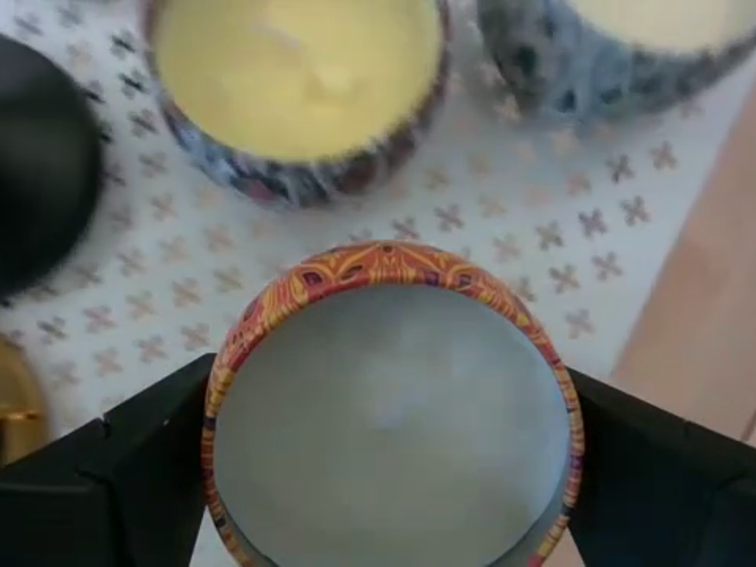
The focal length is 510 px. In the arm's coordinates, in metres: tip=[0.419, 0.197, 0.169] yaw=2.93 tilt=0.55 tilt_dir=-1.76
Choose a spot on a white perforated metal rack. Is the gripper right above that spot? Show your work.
White perforated metal rack: at (563, 237)
Going straight down, the gripper lands at: (378, 377)
Error right in the image ≈ 0.047 m
Error up in the image ≈ 0.035 m
Image right, in the arm's axes = (cos(yaw), sin(yaw)) = (cos(2.93), sin(2.93)) = (-0.978, 0.210)
Image up, in the arm's axes = (-sin(yaw), cos(yaw)) = (-0.210, -0.978)
Move = error right × image right + error up × image up = 0.047 × (-0.978, 0.210) + 0.035 × (-0.210, -0.978) = (-0.053, -0.024) m
Target = tip + move = (0.419, 0.197) + (-0.053, -0.024) = (0.366, 0.173) m
Length of the move = √((-0.053)² + (-0.024)²) = 0.058 m
Lined up (within 0.02 m)? 0.058 ≥ 0.02, so no
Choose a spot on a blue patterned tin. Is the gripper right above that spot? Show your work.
Blue patterned tin: at (293, 87)
Going straight down, the gripper lands at: (378, 377)
Error right in the image ≈ -0.017 m
Error up in the image ≈ 0.058 m
Image right, in the arm's axes = (cos(yaw), sin(yaw)) = (cos(2.93), sin(2.93)) = (-0.978, 0.210)
Image up, in the arm's axes = (-sin(yaw), cos(yaw)) = (-0.210, -0.978)
Move = error right × image right + error up × image up = -0.017 × (-0.978, 0.210) + 0.058 × (-0.210, -0.978) = (0.004, -0.060) m
Target = tip + move = (0.419, 0.197) + (0.004, -0.060) = (0.423, 0.137) m
Length of the move = √(0.004² + (-0.060)²) = 0.060 m
Lined up (within 0.02 m)? 0.060 ≥ 0.02, so no
